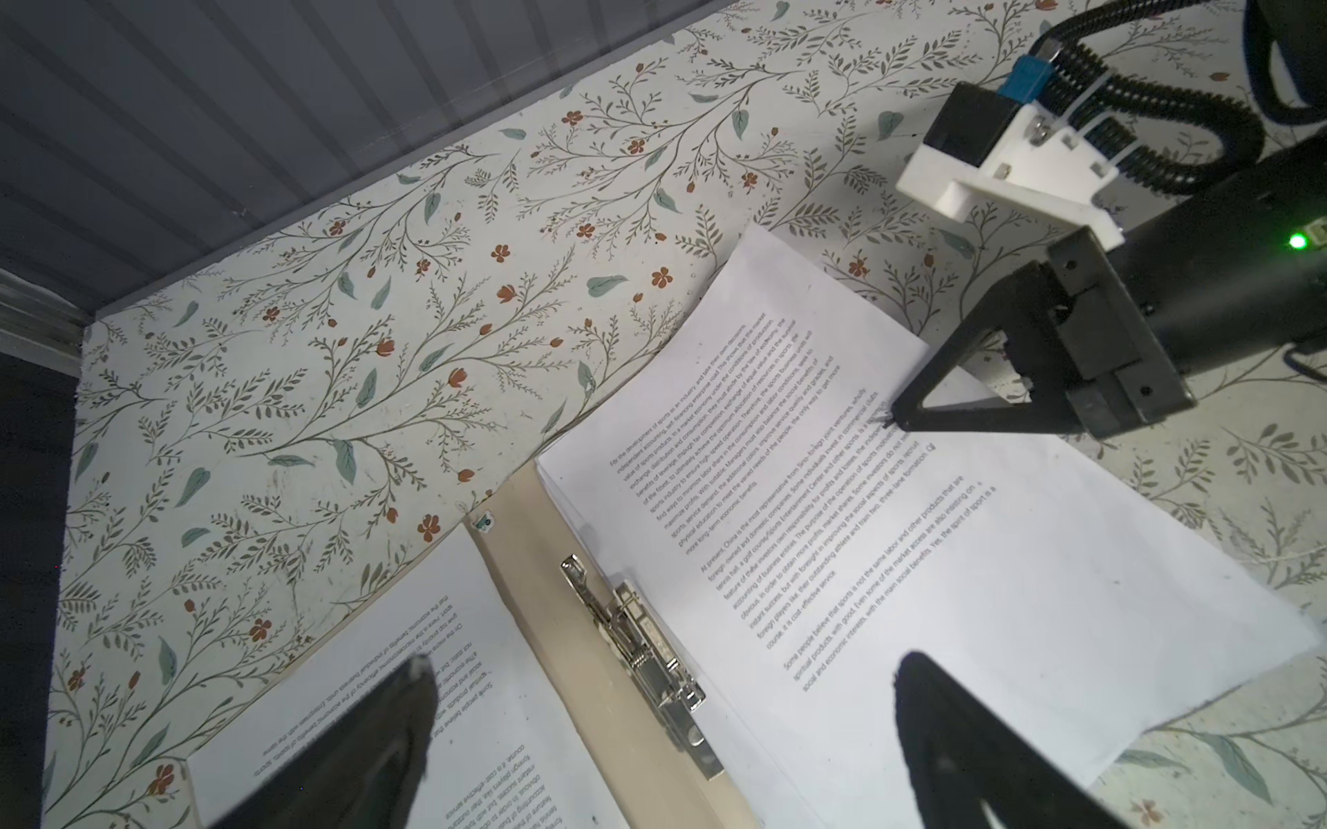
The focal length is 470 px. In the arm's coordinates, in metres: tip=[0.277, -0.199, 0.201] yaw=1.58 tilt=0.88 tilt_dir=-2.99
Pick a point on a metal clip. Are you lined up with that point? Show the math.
Metal clip: at (624, 620)
Where the gripper would land, going straight down: (714, 647)
Offset right in the picture ≈ -0.050 m
Offset up in the picture ≈ 0.013 m
Picture right, in the arm's axes = (cos(yaw), sin(yaw)) = (cos(1.58), sin(1.58)) = (-0.009, 1.000)
Picture up, in the arm's axes = (-sin(yaw), cos(yaw)) = (-1.000, -0.009)
Move = offset right * picture right + offset up * picture up = -0.050 * (-0.009, 1.000) + 0.013 * (-1.000, -0.009) = (-0.013, -0.050) m
Target = tip + move = (0.277, -0.199) + (-0.013, -0.050) = (0.264, -0.249) m
Distance to move = sqrt((-0.013)^2 + (-0.050)^2) = 0.052 m
Lined up (within 0.02 m)? 0.052 >= 0.02, so no
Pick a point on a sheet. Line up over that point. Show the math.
Sheet: at (822, 542)
Where the gripper would land, going straight down: (714, 647)
Offset right in the picture ≈ 0.065 m
Offset up in the picture ≈ 0.051 m
Picture right, in the arm's axes = (cos(yaw), sin(yaw)) = (cos(1.58), sin(1.58)) = (-0.009, 1.000)
Picture up, in the arm's axes = (-sin(yaw), cos(yaw)) = (-1.000, -0.009)
Move = offset right * picture right + offset up * picture up = 0.065 * (-0.009, 1.000) + 0.051 * (-1.000, -0.009) = (-0.052, 0.065) m
Target = tip + move = (0.277, -0.199) + (-0.052, 0.065) = (0.225, -0.134) m
Distance to move = sqrt((-0.052)^2 + 0.065^2) = 0.083 m
Lined up already (within 0.02 m)? 0.083 >= 0.02, so no
